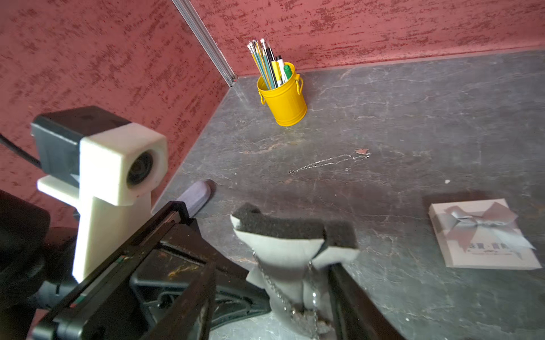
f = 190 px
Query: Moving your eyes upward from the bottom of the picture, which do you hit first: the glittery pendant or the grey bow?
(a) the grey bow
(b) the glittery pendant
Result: b
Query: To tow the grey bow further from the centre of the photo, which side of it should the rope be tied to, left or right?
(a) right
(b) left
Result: a
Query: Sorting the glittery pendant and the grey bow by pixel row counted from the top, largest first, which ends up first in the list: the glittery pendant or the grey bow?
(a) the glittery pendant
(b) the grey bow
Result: a
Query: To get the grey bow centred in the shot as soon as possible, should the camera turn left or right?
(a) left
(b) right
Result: b
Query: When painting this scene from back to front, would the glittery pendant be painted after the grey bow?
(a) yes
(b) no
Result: a
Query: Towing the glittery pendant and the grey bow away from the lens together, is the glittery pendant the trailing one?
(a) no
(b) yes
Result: b
